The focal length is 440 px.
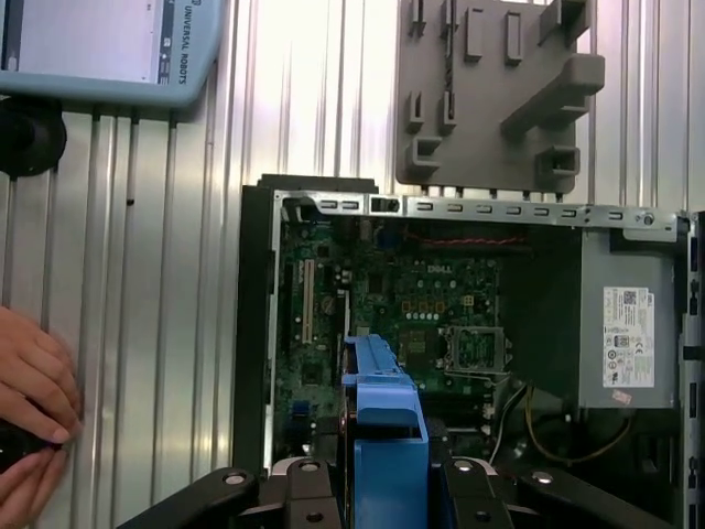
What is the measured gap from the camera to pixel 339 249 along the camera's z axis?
1.516ft

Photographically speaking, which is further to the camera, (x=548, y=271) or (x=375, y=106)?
(x=375, y=106)

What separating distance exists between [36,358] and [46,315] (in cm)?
5.8

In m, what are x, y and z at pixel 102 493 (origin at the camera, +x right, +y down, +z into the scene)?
(-0.259, 0.235, 0.453)

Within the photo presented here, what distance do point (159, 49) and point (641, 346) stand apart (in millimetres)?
518

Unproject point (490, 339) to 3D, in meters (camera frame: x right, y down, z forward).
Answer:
(0.152, 0.076, 0.472)

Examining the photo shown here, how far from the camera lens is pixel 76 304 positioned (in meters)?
0.46

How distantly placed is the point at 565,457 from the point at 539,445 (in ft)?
0.22

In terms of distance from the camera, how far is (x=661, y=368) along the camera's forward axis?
33.9cm

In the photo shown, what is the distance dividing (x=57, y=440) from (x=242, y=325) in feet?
0.86

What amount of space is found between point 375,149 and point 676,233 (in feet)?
0.96

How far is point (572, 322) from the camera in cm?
34.8

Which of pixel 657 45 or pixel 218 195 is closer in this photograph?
pixel 218 195

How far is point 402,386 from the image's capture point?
5.38 inches

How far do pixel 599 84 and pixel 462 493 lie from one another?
37.3 cm

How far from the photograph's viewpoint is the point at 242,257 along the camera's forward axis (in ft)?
0.98

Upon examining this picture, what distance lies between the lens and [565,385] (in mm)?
353

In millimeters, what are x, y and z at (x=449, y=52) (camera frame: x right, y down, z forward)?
(112, -243, 486)

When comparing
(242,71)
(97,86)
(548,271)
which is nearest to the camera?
(548,271)

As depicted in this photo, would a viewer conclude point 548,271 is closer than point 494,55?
Yes

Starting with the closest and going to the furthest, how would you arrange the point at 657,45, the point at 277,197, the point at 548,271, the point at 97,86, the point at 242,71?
the point at 277,197 < the point at 548,271 < the point at 97,86 < the point at 242,71 < the point at 657,45

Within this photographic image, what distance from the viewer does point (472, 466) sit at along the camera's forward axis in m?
0.12

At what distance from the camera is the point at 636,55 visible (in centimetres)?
52.0
